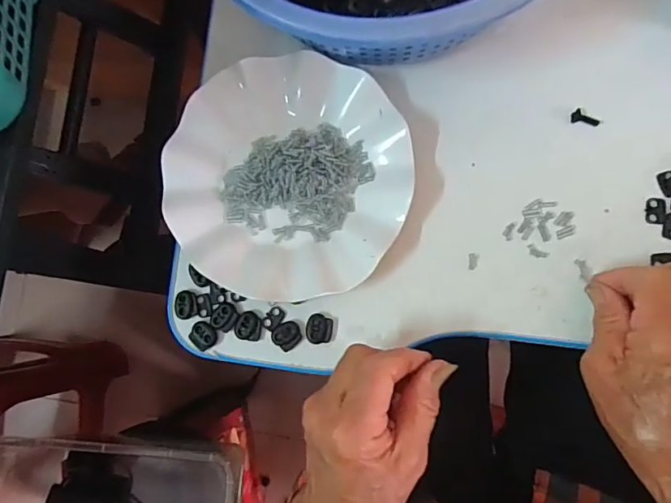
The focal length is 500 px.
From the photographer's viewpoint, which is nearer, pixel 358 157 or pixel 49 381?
pixel 358 157

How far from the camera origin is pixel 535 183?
37.1cm

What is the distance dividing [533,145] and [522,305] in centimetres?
11.6

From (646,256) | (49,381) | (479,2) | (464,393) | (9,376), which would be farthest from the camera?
(49,381)

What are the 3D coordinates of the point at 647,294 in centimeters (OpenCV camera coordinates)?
(18.0, 2.5, 30.8)

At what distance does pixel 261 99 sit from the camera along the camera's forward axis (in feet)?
1.266

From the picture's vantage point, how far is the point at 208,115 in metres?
0.379

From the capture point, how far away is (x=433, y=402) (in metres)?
0.308

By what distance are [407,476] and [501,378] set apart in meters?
0.282

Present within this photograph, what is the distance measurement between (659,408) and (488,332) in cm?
10.3

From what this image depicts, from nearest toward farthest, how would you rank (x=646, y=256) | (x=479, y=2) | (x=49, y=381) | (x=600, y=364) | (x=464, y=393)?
(x=479, y=2) < (x=600, y=364) < (x=646, y=256) < (x=464, y=393) < (x=49, y=381)

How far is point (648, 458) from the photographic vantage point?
290 mm

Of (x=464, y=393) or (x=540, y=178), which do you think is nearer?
(x=540, y=178)

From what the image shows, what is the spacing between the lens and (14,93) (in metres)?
0.291

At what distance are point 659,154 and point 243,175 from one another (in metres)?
0.295

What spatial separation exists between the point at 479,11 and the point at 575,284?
19.0 centimetres

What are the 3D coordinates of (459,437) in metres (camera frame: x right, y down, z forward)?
(0.118, 0.178, 0.492)

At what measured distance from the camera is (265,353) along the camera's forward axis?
36.6 cm

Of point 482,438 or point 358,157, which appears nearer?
point 358,157

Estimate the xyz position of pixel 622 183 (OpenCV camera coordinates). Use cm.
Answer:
(19.9, -4.7, 36.8)

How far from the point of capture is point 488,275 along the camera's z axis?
36.5cm

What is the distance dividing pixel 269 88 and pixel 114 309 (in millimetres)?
858

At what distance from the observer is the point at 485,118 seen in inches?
15.04
